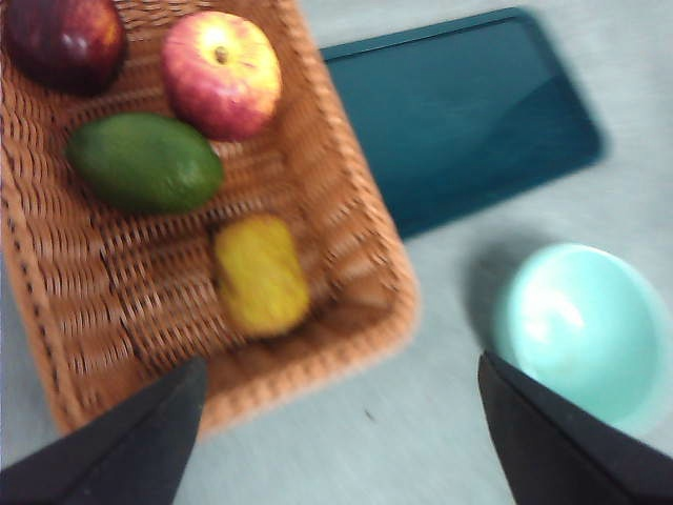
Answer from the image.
(1) Locate the green fruit located at x=145, y=162 first; is the brownish-yellow fruit located at x=261, y=276 on its left or right side in the image?
A) right
B) left
Solution: A
(2) In the image, does the dark red fruit located at x=63, y=40 appear up or down from the brownish-yellow fruit located at x=261, y=276?
A) down
B) up
Solution: B
(3) In the photo, is the dark tray located at x=463, y=117 further right or further left than the dark red fruit located at x=63, y=40?
A) left
B) right
Solution: B
(4) Is the green fruit located at x=145, y=162 too wide for gripper fingers that max out at 2.4 centimeters?
A) Yes
B) No
Solution: A
(5) Moving the dark tray located at x=463, y=117 horizontally to reach the red-and-yellow apple located at x=222, y=74: right or left?
A) left
B) right
Solution: A
(6) If the dark red fruit located at x=63, y=40 were slid to the wicker basket located at x=358, y=327, which way would it move in the image, down or up?
A) up
B) down
Solution: B
(7) Which way across the photo must the teal bowl located at x=589, y=331 be dragged so that it reaches the dark red fruit located at x=63, y=40? Pick right or left.
A) right
B) left
Solution: B
(8) Pick farther or closer: relative to the camera, which way must the dark tray located at x=463, y=117 move to reach the red-and-yellow apple located at x=222, y=74?
A) closer
B) farther
Solution: A
